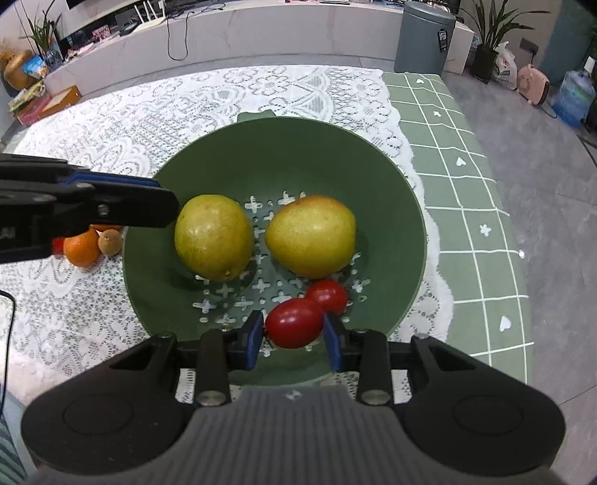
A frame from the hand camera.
> Check whether the width of the yellow-green fruit at pixel (312, 234) is under 30 millimetres. Return a boolean.
False
> Find the depth of the yellow-green fruit at pixel (312, 234). A rough figure will do. Say it as you would aloud.
One hundred eighty-five millimetres
> Where along the depth axis is the small red tomato at pixel (295, 322), counting from the camera? A rough figure will do. Say it as you would aloud.
One hundred forty-five millimetres
> Tell me the distance from the camera to the orange fruit at pixel (81, 250). A rough figure will do. Say it as you would aloud.
Two hundred twenty-six millimetres
